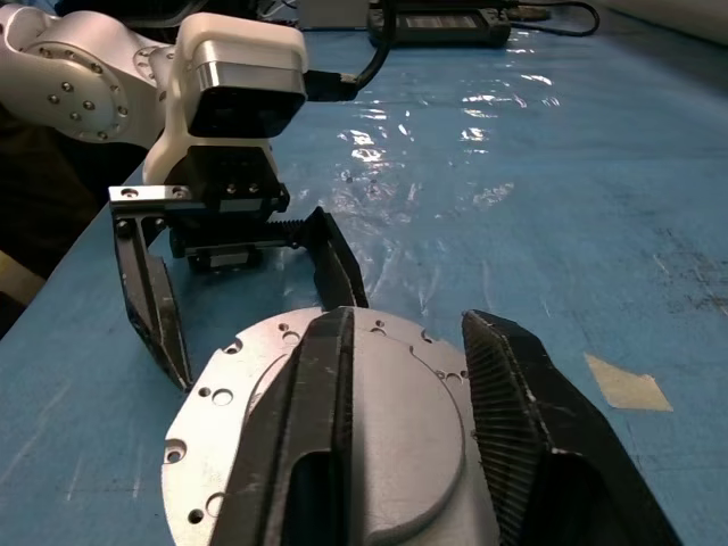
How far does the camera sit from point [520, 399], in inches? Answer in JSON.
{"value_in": 2.7}
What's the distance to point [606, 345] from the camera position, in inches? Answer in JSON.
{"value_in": 8.3}
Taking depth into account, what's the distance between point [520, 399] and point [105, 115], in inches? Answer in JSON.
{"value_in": 9.8}
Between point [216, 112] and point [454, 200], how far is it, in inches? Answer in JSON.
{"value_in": 7.6}
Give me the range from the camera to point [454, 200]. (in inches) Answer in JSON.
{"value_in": 12.3}
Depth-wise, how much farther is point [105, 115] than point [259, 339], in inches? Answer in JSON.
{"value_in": 3.9}
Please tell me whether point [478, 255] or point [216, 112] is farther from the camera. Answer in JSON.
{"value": "point [478, 255]"}
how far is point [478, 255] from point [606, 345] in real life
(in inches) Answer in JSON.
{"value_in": 3.3}
